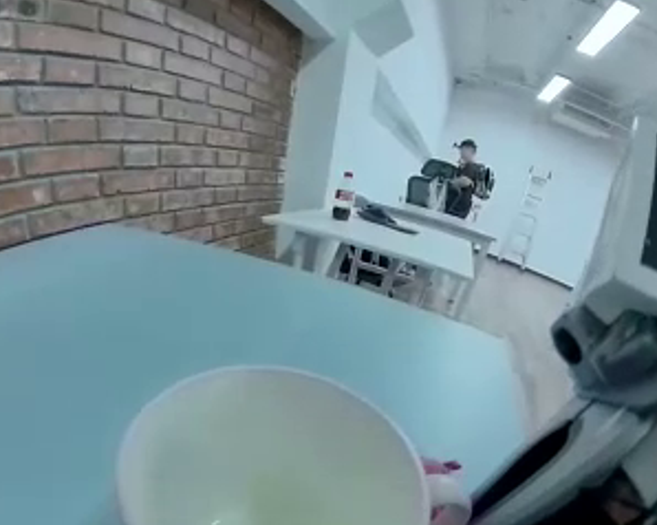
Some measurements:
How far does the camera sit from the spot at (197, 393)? Depth: 9.5 cm.
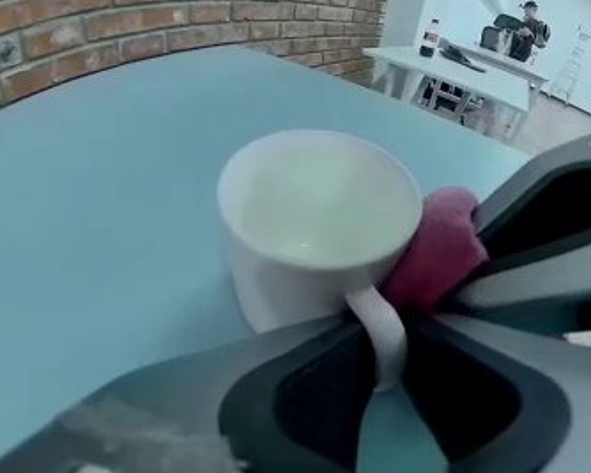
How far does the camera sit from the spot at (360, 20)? Depth: 86.5 cm.
